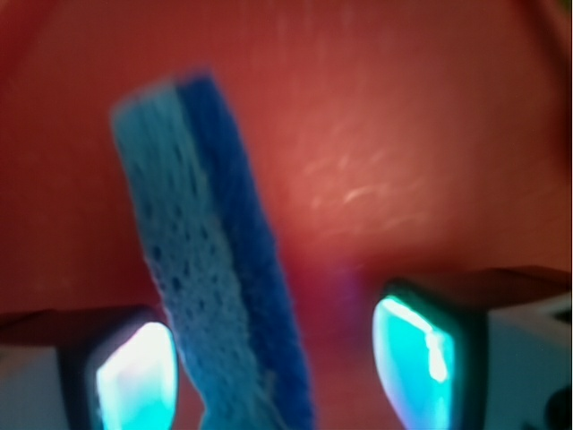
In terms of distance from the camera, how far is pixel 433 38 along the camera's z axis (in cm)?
7.6

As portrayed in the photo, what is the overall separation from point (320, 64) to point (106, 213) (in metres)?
0.070

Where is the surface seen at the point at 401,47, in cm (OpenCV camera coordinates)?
(3.5, -4.6, 7.7)

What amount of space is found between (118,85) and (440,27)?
0.089 meters

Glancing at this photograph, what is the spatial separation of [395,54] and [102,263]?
98mm

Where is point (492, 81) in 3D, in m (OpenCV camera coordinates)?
(0.062, -0.039, 0.077)

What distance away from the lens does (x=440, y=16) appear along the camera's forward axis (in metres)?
0.076

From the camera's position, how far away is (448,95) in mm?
78

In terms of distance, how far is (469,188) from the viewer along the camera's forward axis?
0.262ft

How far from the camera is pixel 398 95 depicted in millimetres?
78

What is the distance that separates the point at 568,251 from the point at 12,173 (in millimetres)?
167

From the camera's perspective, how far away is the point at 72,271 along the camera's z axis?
0.080 m

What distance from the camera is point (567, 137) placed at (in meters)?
0.078

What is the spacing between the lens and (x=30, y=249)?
7.9 centimetres

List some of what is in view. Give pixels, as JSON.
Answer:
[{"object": "blue sponge", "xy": [216, 278]}]
